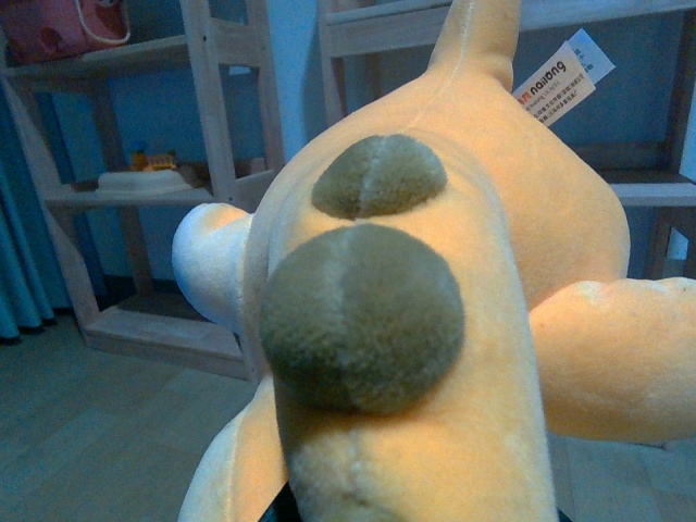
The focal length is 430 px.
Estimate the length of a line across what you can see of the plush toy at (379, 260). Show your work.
Physical size ≈ 15.7 cm
Edge pixels: (174, 262), (626, 259)
Apparent size = √((626 − 174)² + (262 − 259)²) = 452 px
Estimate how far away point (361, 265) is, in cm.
6.1
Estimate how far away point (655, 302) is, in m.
0.110
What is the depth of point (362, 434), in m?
0.060
